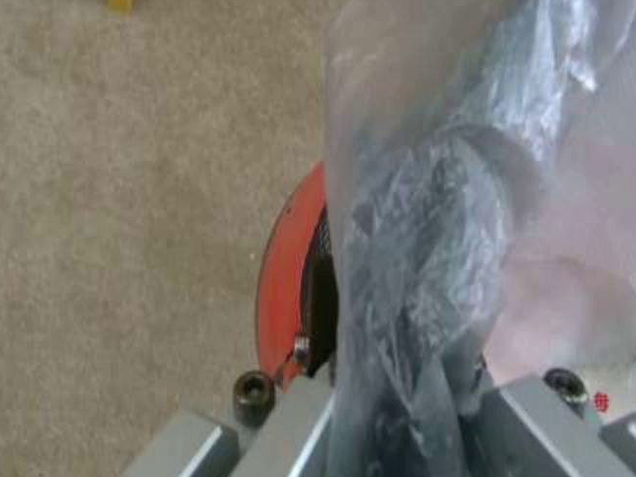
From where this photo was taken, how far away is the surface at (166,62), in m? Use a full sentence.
From the viewpoint of this photo, the surface at (166,62) is 0.584 m away.
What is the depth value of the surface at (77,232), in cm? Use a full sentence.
In camera coordinates, the surface at (77,232) has a depth of 47.2 cm.
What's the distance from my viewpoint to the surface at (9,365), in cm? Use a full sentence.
The surface at (9,365) is at a depth of 41.0 cm.
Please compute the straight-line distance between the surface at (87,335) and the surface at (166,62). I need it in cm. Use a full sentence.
As the crow flies, the surface at (87,335) to the surface at (166,62) is 27.2 cm.
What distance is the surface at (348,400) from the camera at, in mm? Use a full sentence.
The camera sees the surface at (348,400) at a depth of 87 mm.
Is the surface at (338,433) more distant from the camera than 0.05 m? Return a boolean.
True
